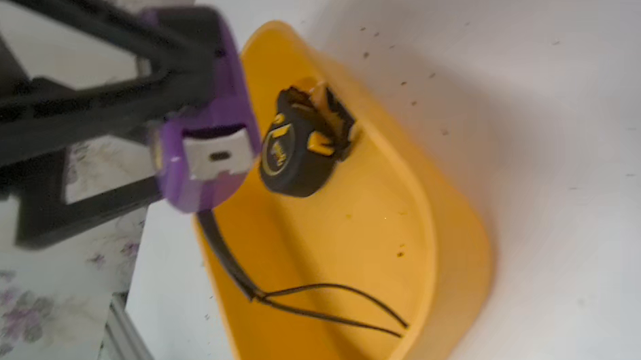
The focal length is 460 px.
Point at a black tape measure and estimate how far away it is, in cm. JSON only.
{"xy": [306, 147], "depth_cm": 31.7}
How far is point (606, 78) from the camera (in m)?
0.207
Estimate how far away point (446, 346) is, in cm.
22.4
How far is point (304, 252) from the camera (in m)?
0.343
